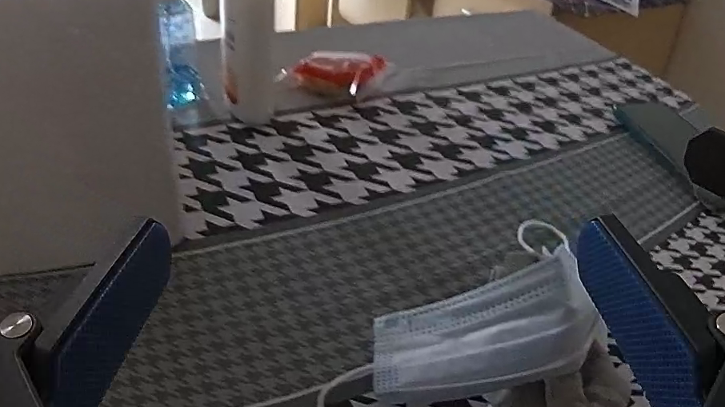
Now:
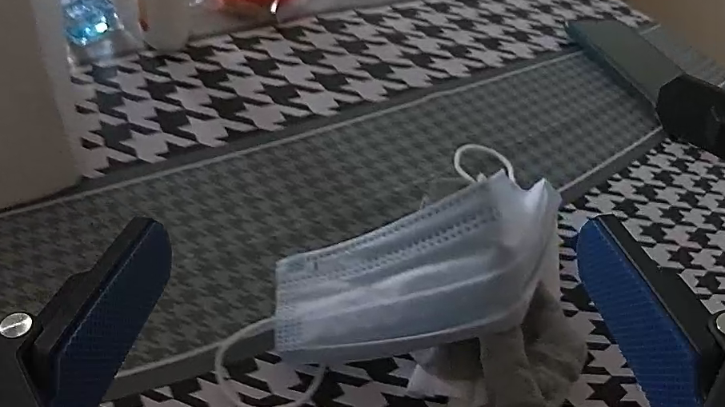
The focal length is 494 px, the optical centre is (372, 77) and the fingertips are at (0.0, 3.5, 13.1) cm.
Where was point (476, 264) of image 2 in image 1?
[547, 321]
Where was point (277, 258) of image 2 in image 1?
[371, 316]
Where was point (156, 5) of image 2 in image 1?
[247, 83]
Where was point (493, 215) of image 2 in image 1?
[563, 282]
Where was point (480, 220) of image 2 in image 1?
[553, 286]
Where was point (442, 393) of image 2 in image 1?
out of view
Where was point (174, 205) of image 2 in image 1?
[273, 267]
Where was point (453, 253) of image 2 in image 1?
[529, 312]
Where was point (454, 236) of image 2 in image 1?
[532, 298]
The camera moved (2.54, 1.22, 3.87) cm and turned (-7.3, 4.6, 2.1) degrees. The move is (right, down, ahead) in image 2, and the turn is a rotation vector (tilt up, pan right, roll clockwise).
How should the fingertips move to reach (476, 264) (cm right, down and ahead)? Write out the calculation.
Same point in image 1: (547, 321)
Lens distortion: too large to triangulate
Depth by eye ≈ 14.2 cm
Right of the camera ≈ 3.2 cm
Down from the camera ≈ 5.8 cm
From the fingertips = (right, down, depth) - fingertips = (3.2, 5.8, 14.2) - (0.0, 3.5, 13.1) = (3.2, 2.3, 1.1) cm
Between the fingers? no
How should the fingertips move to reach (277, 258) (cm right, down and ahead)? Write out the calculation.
Same point in image 1: (371, 316)
Lens distortion: too large to triangulate
Depth by eye ≈ 21.0 cm
Right of the camera ≈ -4.3 cm
Down from the camera ≈ 8.2 cm
From the fingertips = (right, down, depth) - fingertips = (-4.3, 8.2, 21.0) - (0.0, 3.5, 13.1) = (-4.3, 4.7, 7.9) cm
Between the fingers? no
